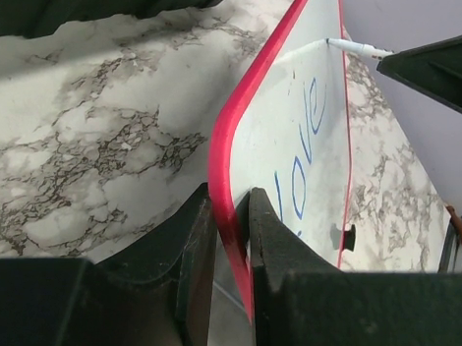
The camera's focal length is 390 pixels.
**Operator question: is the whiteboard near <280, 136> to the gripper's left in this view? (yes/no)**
no

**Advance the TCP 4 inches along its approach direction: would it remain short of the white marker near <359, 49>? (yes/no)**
yes

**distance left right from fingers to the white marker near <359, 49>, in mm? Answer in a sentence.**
Lining my fingers up with the white marker near <359, 49> takes a sideways move of 101 millimeters right.

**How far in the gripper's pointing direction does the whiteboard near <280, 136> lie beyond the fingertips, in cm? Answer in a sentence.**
The forward offset of the whiteboard near <280, 136> from the gripper's fingertips along the gripper's axis is 4.2 centimeters.

